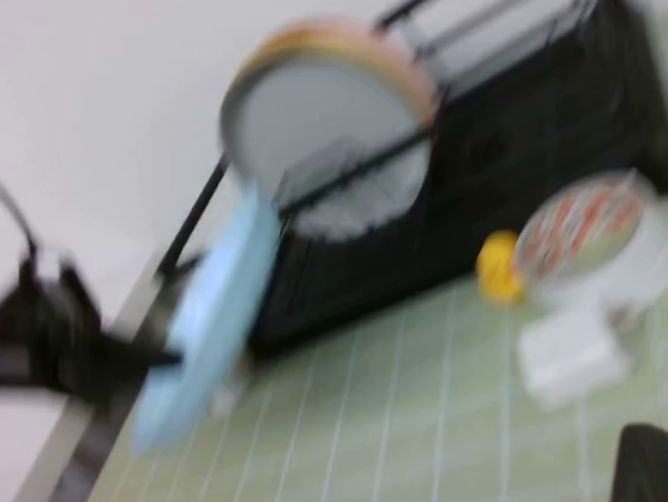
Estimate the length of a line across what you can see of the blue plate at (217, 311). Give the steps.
Real size ≈ 19.0 cm
Opposite edges: (159, 444), (266, 200)
Size in pixels = √((266 - 159)² + (444 - 200)²) = 266 px
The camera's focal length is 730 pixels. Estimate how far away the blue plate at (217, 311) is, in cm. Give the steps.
Distance = focal length · real size / size in pixels = 730 · 19.0 / 266 = 52.1 cm
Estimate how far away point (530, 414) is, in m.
0.413
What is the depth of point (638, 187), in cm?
45.6
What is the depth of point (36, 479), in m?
0.760
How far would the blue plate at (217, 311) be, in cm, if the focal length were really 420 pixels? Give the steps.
Distance = focal length · real size / size in pixels = 420 · 19.0 / 266 = 30.0 cm
